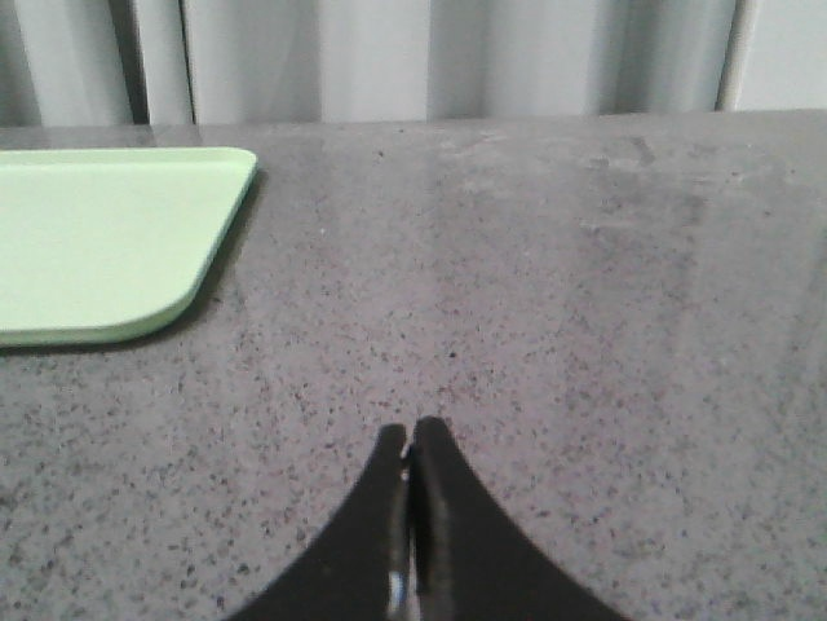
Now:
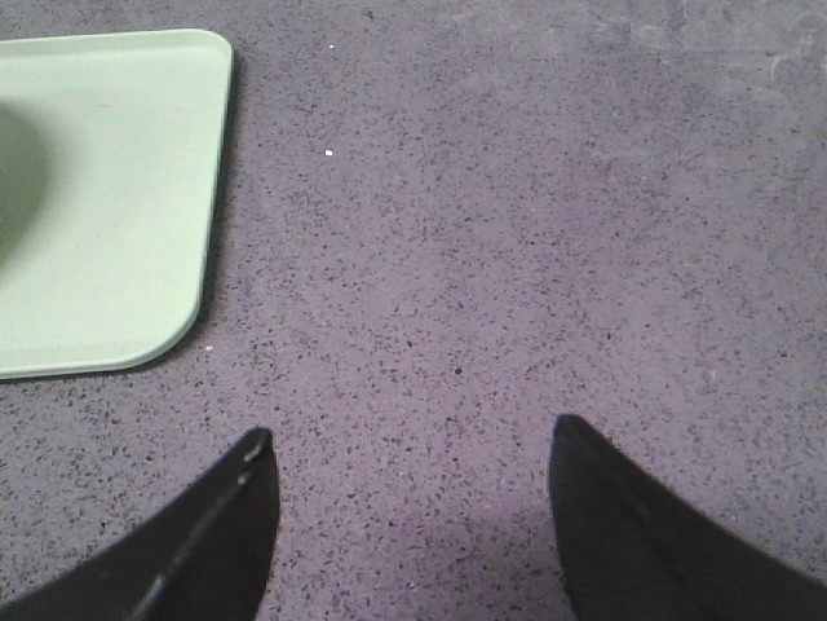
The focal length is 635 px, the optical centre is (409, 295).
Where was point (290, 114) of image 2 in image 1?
[302, 200]
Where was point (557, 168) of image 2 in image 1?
[548, 232]
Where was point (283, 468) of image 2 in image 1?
[257, 423]
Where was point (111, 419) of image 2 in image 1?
[78, 384]
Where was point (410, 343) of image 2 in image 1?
[403, 335]
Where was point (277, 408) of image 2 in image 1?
[257, 378]
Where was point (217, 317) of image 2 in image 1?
[208, 316]
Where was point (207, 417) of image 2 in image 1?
[181, 383]
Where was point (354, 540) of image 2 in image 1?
[329, 482]
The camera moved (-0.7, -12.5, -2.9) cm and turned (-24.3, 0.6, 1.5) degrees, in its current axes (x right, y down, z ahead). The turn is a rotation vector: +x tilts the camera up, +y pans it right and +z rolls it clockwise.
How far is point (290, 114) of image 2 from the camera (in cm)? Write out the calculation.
Same point in image 1: (302, 200)
Lens distortion: small
Without the rotation = (302, 200) rotated by (24.3, -0.6, -1.5) degrees = (269, -111)
Disparity in y = -111 - 114 = -225 px
Pixels from centre = -111 - 295 = -406 px
Depth = (focal length × move down - pixels from centre × move ahead) / disparity = (635 × (-12.5) - (-406) × (-2.9)) / (-225) = (-7937.5 - 1177.4) / (-225) = -9114.9 / (-225) = 40.5 cm
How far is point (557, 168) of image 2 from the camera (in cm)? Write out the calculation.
Same point in image 1: (548, 232)
Lens distortion: small
Without the rotation = (548, 232) rotated by (24.3, -0.6, -1.5) degrees = (555, -75)
Disparity in y = -75 - 168 = -243 px
Pixels from centre = -75 - 295 = -370 px
Depth = (focal length × move down - pixels from centre × move ahead) / disparity = (635 × (-12.5) - (-370) × (-2.9)) / (-243) = (-7937.5 - 1073) / (-243) = -9010.5 / (-243) = 37.1 cm
